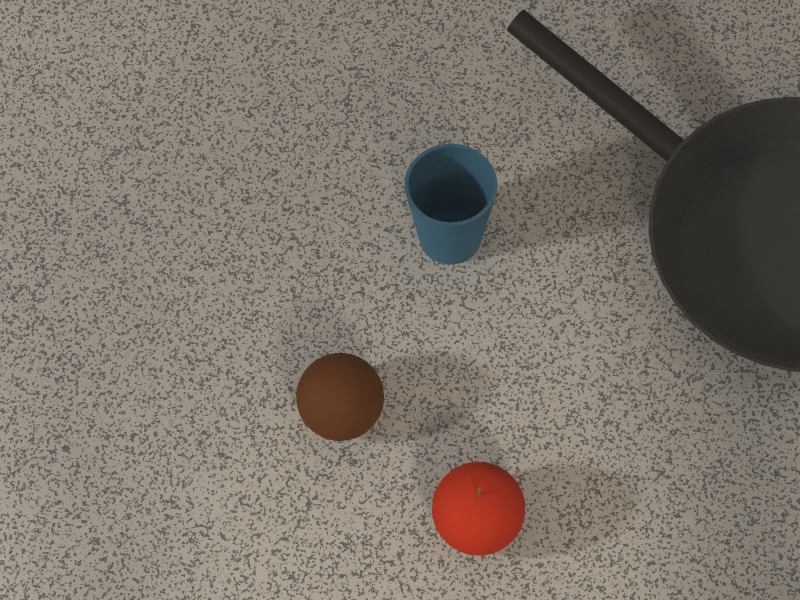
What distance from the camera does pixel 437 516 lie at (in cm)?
161.0

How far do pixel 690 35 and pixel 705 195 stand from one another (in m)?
0.153

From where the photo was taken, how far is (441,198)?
5.731ft

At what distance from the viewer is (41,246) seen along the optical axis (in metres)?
1.759

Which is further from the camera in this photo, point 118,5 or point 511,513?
point 118,5

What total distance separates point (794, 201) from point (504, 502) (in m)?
0.368

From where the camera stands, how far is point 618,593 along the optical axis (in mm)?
1629

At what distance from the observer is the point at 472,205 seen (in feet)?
5.720

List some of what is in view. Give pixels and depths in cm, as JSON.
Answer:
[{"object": "ball", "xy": [340, 396], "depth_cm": 163.0}]

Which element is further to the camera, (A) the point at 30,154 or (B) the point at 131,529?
(A) the point at 30,154

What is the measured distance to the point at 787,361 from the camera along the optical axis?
1696 mm

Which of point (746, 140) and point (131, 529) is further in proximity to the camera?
point (746, 140)

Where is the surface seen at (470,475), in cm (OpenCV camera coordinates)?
(5.2, 12.8, 160.6)

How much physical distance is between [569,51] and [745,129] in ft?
0.509

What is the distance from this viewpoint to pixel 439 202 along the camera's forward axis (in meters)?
1.750

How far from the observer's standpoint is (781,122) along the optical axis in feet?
5.789

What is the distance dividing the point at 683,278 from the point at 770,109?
155 mm

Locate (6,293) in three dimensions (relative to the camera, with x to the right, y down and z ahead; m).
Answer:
(-0.312, -0.005, 1.742)
